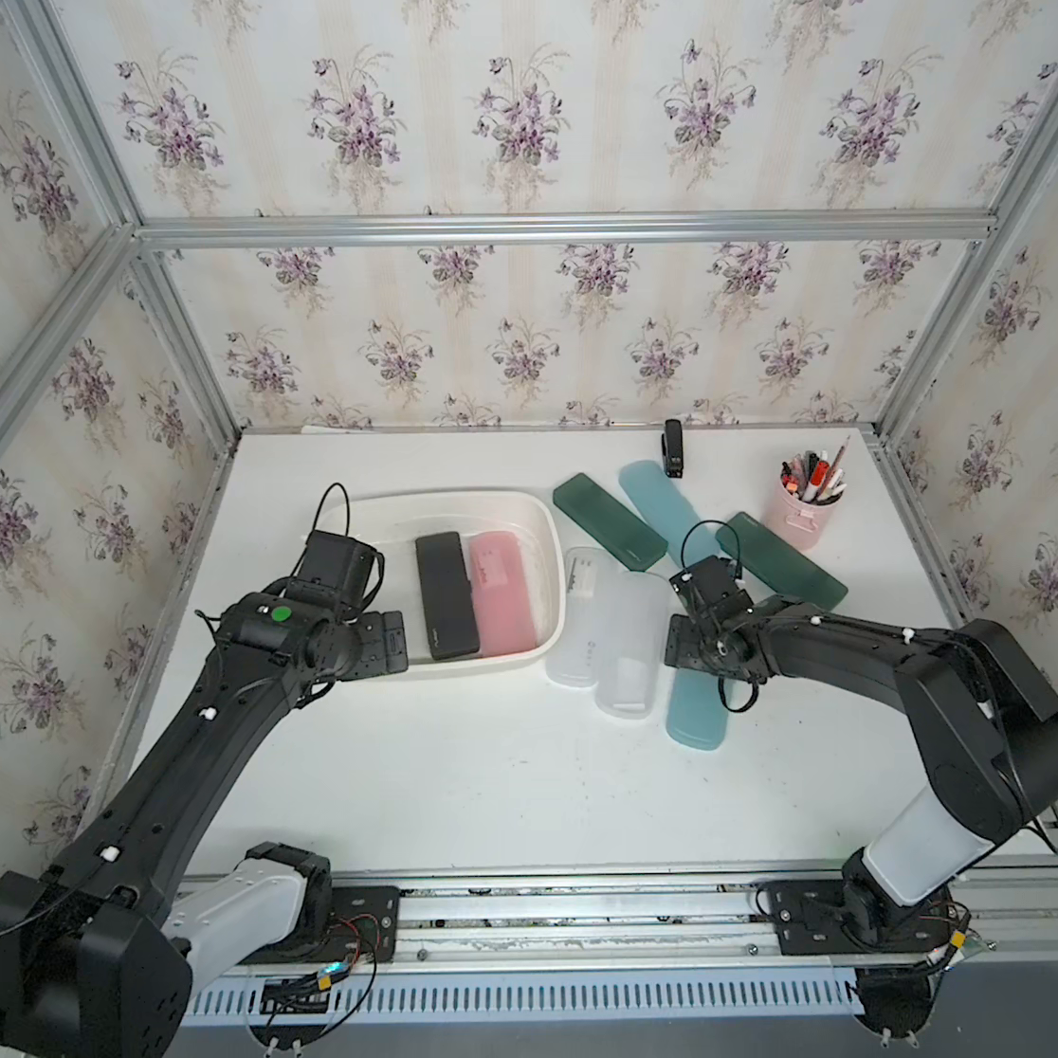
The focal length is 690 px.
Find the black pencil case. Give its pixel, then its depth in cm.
(450, 620), 96.4 cm
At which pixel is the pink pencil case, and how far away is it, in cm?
(503, 606), 100.4 cm
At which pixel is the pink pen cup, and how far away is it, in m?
(810, 486), 1.016 m
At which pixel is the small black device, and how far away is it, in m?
(673, 443), 1.169 m
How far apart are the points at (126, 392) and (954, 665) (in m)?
1.042
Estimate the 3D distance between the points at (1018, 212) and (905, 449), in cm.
42.6
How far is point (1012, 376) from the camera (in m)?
0.974
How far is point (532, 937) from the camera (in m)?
0.742
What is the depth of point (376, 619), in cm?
72.7
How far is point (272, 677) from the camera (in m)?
0.509
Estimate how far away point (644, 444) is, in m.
1.226
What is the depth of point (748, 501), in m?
1.136
